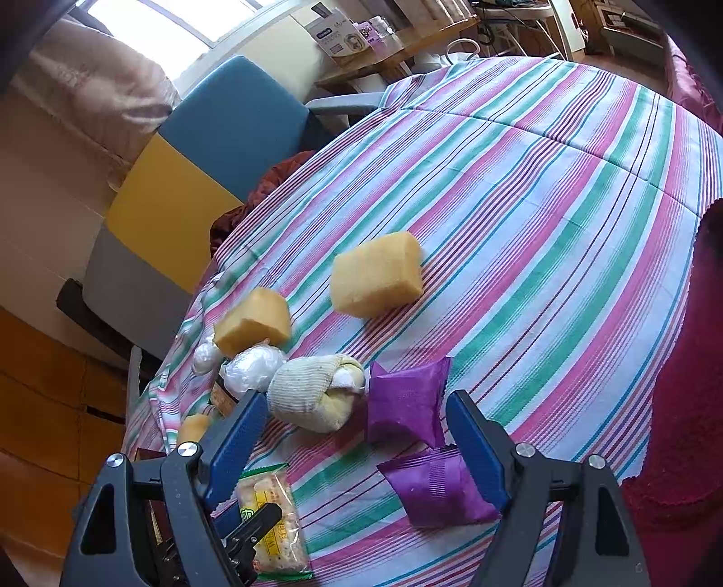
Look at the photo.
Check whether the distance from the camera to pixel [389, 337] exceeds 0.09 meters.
yes

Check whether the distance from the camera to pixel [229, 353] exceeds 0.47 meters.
no

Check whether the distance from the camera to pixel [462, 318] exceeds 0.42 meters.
no

